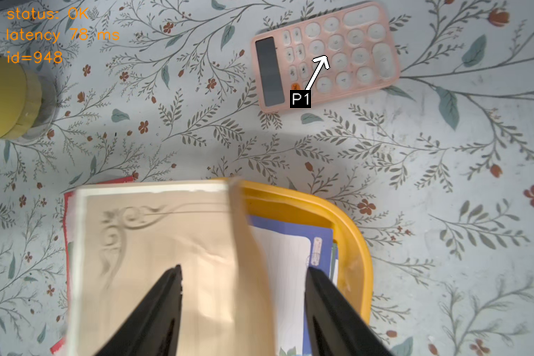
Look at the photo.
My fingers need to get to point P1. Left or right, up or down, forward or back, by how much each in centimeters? right: 8, up: 6, forward: 20
